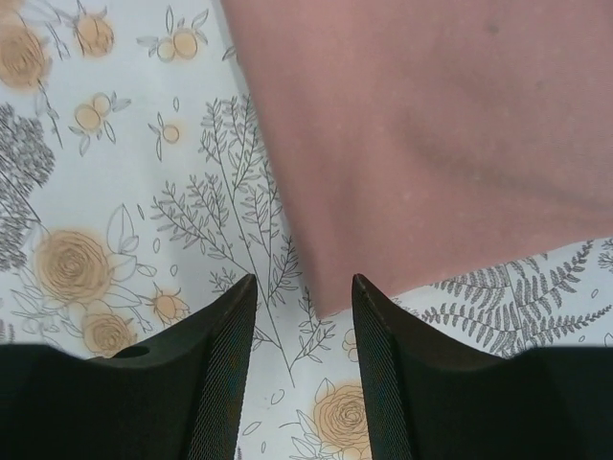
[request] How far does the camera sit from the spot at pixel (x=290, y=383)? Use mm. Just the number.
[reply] 207
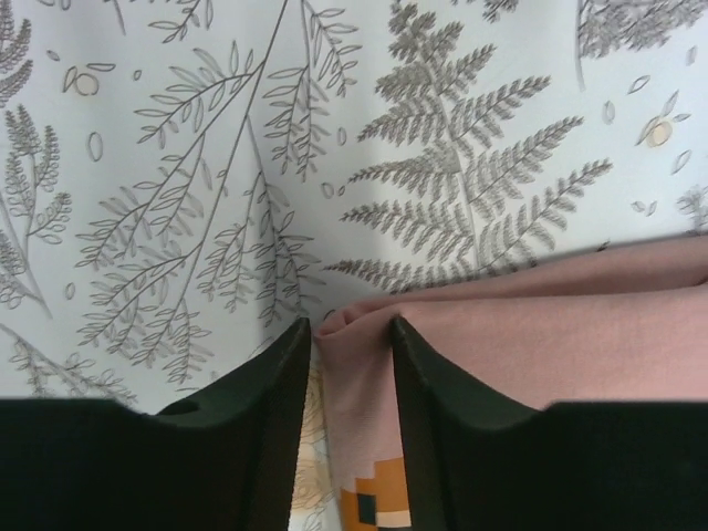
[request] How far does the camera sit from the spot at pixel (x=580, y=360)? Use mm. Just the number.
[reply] 142
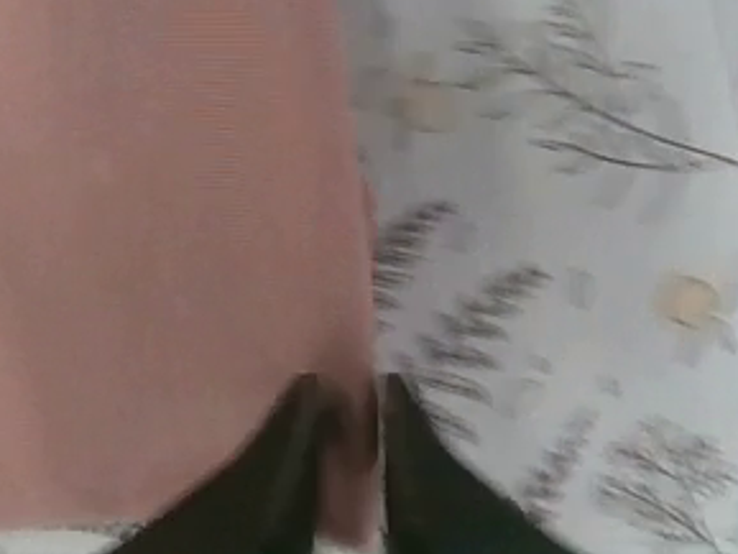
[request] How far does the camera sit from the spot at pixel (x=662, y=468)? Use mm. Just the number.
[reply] 184
